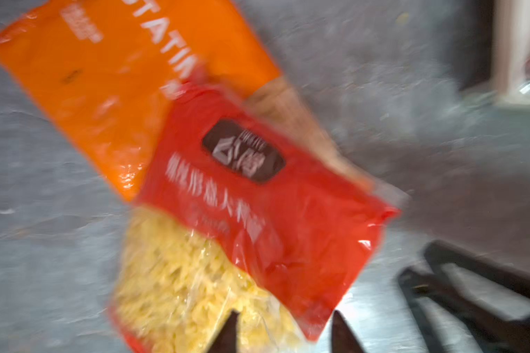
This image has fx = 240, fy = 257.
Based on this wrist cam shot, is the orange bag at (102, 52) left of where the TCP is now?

Yes

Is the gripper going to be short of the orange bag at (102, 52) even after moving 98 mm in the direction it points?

Yes

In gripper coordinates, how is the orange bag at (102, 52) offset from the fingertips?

135 mm to the left, 96 mm up and 143 mm forward

